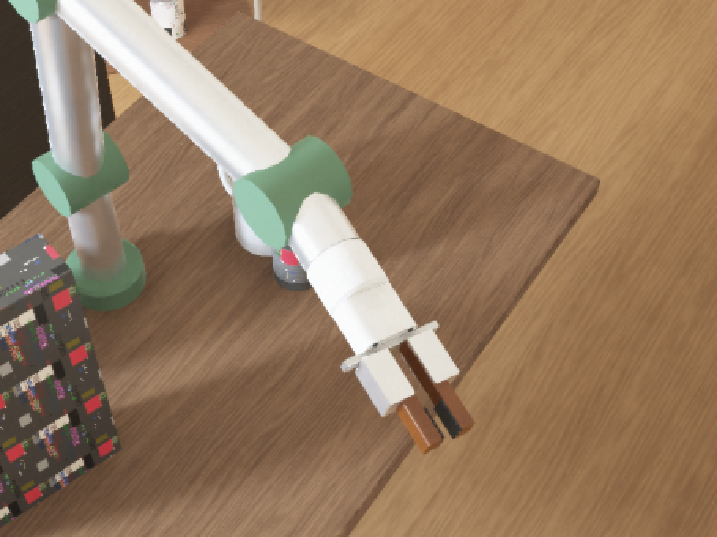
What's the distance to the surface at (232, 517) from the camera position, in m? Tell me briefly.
Approximately 1.21 m.

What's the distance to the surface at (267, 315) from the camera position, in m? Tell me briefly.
Approximately 1.37 m.

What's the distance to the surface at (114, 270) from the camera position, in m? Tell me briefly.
Approximately 1.35 m.

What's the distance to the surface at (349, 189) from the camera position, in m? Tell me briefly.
Approximately 1.00 m.

